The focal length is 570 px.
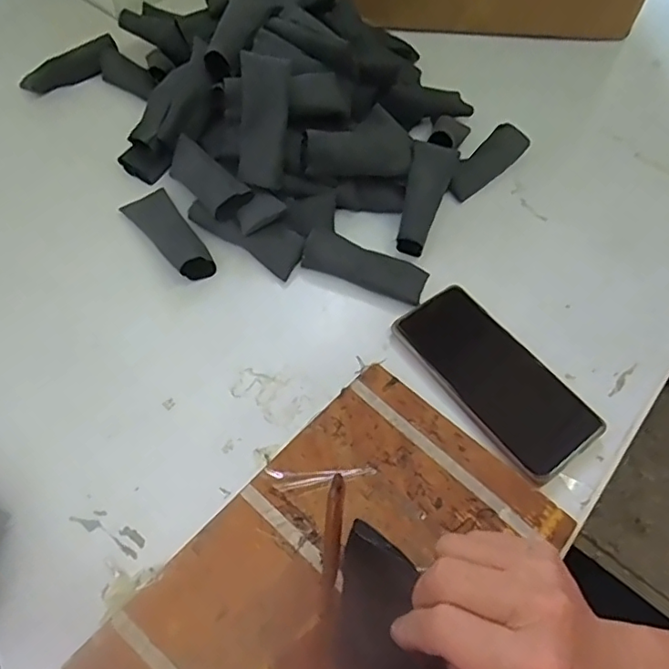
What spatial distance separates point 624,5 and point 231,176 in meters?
0.562

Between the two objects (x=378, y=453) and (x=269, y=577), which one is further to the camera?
(x=378, y=453)

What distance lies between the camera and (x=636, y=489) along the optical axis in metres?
1.223

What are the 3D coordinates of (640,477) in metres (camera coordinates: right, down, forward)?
(0.663, 0.309, 1.240)

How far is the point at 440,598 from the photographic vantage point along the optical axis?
0.767 feet

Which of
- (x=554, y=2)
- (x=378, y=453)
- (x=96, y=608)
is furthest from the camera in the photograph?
(x=554, y=2)

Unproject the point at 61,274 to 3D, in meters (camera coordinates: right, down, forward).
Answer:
(-0.223, -0.049, 0.468)

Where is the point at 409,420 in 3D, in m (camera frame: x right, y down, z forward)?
(0.054, 0.062, 0.413)

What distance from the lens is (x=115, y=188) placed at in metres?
0.530

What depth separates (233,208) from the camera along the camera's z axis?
480 millimetres

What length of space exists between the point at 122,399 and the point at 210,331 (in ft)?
0.275

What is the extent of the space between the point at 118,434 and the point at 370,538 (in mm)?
196

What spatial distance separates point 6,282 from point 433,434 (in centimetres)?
35.8

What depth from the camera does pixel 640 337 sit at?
0.494 meters

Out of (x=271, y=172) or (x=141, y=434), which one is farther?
(x=271, y=172)

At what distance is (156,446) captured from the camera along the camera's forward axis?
402mm

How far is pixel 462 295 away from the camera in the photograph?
47.6 cm

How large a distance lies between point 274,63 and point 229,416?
291 mm

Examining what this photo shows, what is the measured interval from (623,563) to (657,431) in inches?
12.76

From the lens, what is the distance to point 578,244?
535 mm

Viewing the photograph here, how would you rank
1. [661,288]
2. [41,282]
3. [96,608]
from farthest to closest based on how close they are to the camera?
[661,288] → [41,282] → [96,608]

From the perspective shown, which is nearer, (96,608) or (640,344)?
(96,608)

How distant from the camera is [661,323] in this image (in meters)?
0.502
